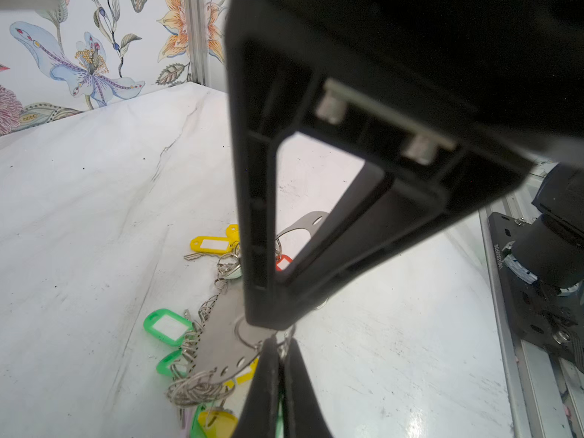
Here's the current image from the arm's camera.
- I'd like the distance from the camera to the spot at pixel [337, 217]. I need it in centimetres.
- I'd estimate 8.4 cm.
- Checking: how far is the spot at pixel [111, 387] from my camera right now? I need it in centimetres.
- Depth: 17.6 cm.
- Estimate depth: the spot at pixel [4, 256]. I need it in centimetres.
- I'd estimate 23.2 cm.
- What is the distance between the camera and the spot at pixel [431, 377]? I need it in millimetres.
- 216 mm.
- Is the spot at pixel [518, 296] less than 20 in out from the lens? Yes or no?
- Yes.
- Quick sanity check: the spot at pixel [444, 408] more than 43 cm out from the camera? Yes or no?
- No.
